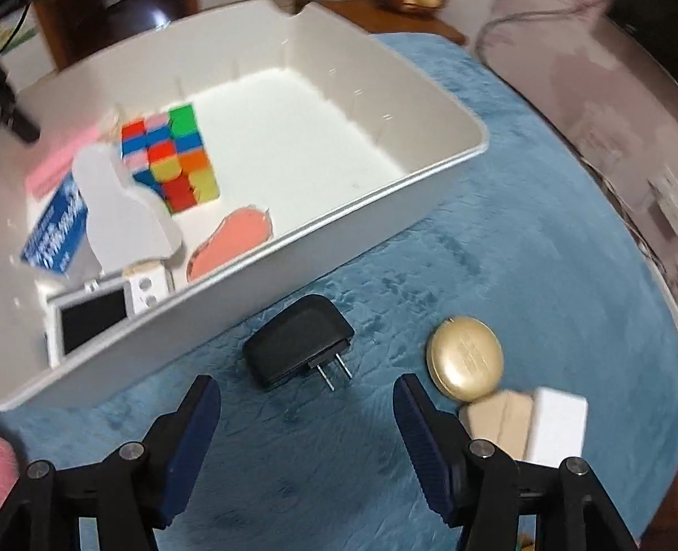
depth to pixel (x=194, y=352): 19 cm
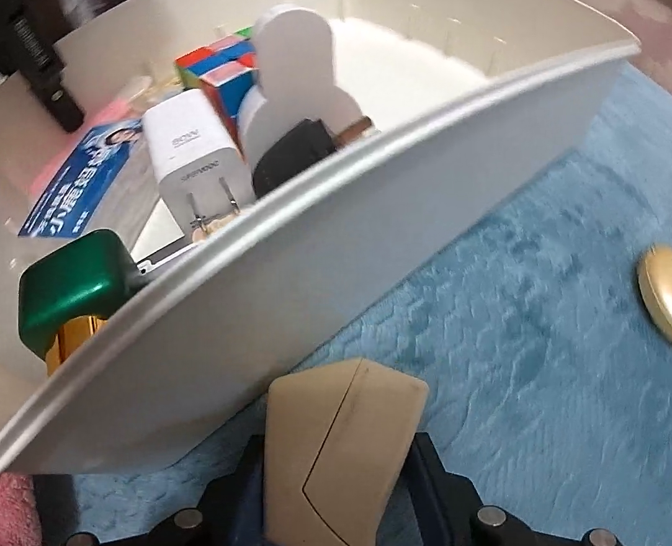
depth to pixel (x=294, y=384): 10 cm
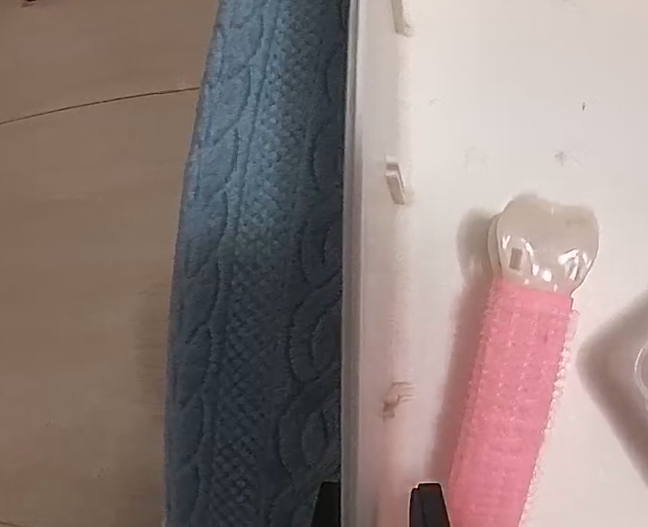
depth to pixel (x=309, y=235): 20 cm
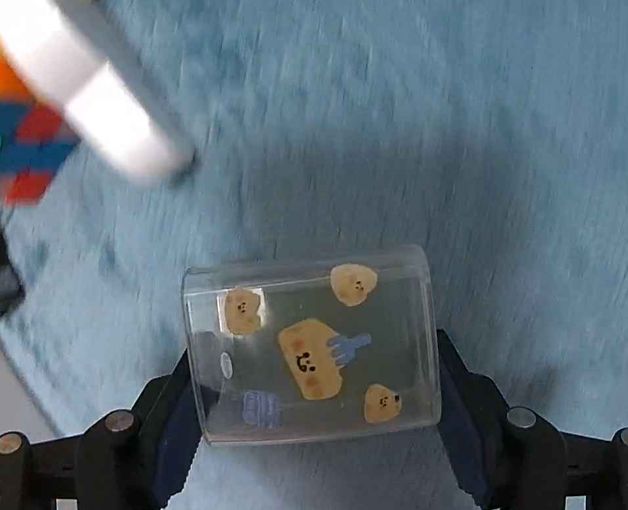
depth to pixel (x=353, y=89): 11 cm
